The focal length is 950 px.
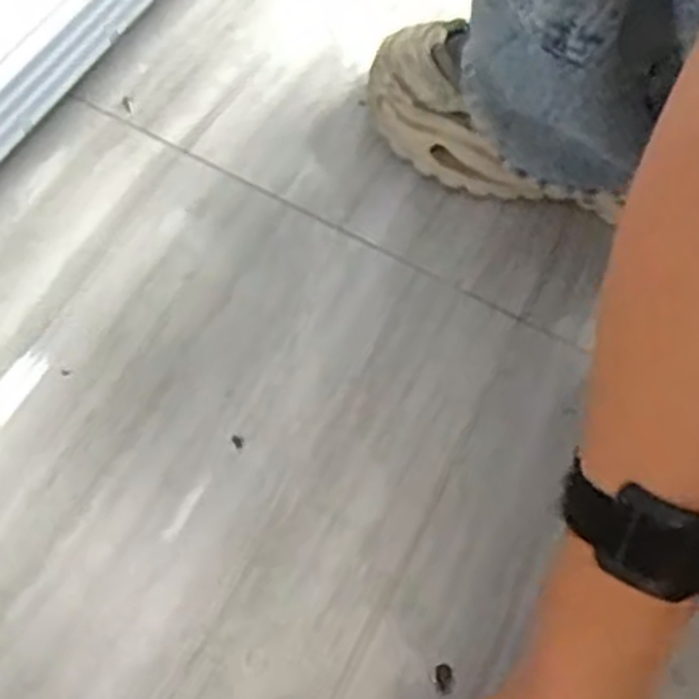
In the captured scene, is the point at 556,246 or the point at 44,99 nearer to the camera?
the point at 44,99

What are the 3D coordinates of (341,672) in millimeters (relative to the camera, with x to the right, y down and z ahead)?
(-4, 160, 508)

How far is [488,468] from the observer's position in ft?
1.858

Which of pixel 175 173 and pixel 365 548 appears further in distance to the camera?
pixel 175 173

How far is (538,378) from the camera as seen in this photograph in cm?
59.1

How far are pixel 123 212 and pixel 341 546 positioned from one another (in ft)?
0.830

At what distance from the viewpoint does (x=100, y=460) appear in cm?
54.3

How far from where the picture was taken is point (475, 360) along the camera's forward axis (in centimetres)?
59.3

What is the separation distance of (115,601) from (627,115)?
36.1cm

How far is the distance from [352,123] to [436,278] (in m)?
0.139

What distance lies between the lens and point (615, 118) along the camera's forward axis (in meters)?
0.471

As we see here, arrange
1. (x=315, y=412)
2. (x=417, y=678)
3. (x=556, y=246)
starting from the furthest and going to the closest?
1. (x=556, y=246)
2. (x=315, y=412)
3. (x=417, y=678)

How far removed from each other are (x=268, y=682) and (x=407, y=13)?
19.02 inches

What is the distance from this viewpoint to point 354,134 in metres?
0.664

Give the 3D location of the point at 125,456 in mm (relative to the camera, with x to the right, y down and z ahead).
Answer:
(-126, 58, 546)

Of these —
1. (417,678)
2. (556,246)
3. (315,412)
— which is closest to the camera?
(417,678)

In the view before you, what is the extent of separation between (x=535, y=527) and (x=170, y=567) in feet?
0.658

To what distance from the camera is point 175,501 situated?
0.537 metres

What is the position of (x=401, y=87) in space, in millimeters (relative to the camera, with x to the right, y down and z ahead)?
(34, -173, 617)

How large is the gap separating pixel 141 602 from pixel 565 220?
354 millimetres

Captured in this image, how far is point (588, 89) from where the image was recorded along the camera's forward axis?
0.449 metres

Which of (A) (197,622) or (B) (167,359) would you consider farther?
(B) (167,359)

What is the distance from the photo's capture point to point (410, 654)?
0.516 m
